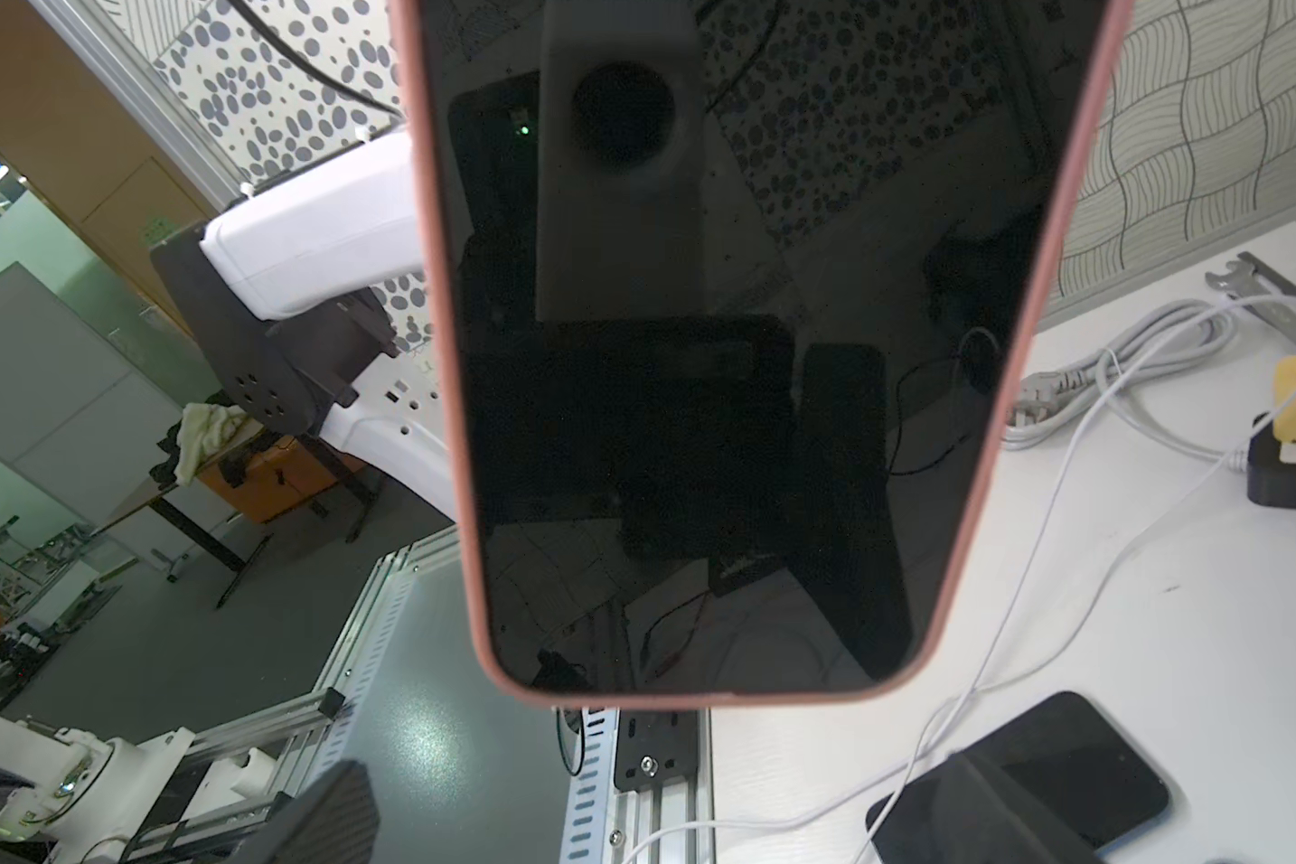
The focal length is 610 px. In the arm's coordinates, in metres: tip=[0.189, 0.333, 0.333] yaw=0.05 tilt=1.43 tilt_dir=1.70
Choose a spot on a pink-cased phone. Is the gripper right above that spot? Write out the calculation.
Pink-cased phone: at (408, 18)
Going straight down, the gripper lands: below the image
Error right in the image ≈ 0.020 m
Error up in the image ≈ 0.028 m
Image right, in the arm's axes = (cos(yaw), sin(yaw)) = (cos(0.05), sin(0.05)) = (0.999, 0.050)
Image up, in the arm's axes = (-sin(yaw), cos(yaw)) = (-0.050, 0.999)
Move = error right * image right + error up * image up = 0.020 * (0.999, 0.050) + 0.028 * (-0.050, 0.999) = (0.019, 0.029) m
New position = tip + move = (0.189, 0.333) + (0.019, 0.029) = (0.208, 0.362) m
Distance to move = sqrt(0.019^2 + 0.029^2) = 0.035 m
Lined up (within 0.02 m)? 0.035 >= 0.02, so no
